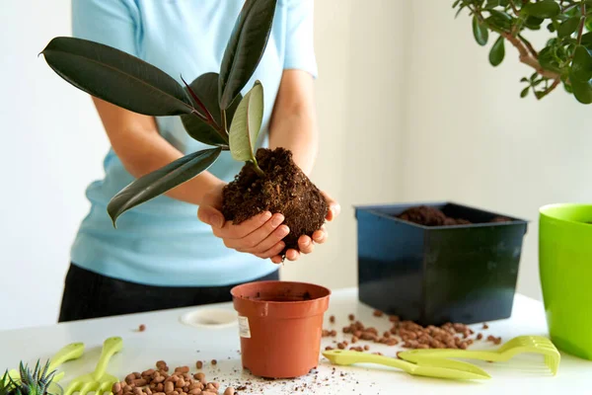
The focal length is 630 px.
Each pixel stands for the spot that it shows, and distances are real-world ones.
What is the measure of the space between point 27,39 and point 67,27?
0.16 metres

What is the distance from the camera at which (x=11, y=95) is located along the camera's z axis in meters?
2.31

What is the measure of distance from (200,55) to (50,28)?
1.17 metres

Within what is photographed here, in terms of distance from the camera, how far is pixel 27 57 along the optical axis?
2316mm

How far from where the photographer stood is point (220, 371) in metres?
1.09

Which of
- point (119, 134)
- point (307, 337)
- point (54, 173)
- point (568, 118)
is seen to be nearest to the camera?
point (307, 337)

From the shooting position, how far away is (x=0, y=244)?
235 cm

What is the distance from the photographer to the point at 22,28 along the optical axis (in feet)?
7.52

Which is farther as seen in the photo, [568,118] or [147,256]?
[568,118]

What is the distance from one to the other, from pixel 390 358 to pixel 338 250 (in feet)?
6.55

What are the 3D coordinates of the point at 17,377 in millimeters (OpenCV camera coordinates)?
(-429, 277, 971)

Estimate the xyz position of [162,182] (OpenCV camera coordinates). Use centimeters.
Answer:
(-19, -2, 88)

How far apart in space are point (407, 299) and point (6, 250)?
1.66 meters

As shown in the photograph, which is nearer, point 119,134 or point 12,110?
point 119,134

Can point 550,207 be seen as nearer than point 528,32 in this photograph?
Yes

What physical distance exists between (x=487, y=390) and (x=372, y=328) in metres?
0.32

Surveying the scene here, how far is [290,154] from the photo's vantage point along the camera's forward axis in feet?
3.40

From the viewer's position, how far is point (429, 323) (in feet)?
4.40

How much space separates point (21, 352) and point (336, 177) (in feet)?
6.64

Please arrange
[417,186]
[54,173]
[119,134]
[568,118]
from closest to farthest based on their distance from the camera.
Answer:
1. [119,134]
2. [568,118]
3. [54,173]
4. [417,186]

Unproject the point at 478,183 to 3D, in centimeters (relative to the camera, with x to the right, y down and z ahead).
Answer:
(72, -6, 251)

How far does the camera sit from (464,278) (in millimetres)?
1358

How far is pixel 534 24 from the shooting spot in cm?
123
